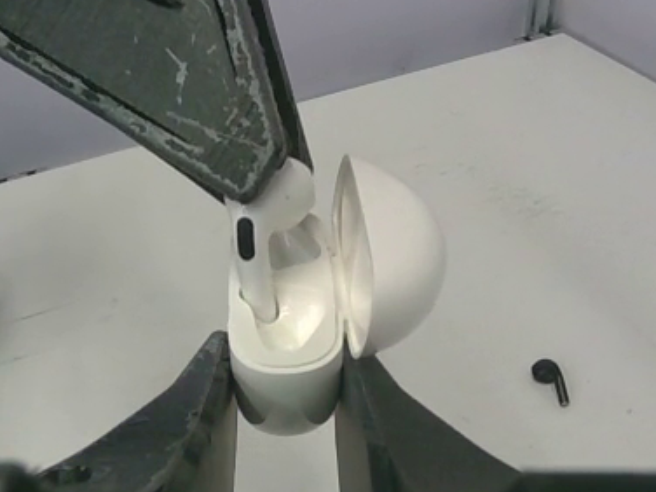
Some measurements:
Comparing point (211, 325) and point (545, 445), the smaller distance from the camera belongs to point (545, 445).
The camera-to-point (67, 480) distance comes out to 7.0 centimetres.
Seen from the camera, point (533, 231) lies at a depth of 54.6 centimetres.
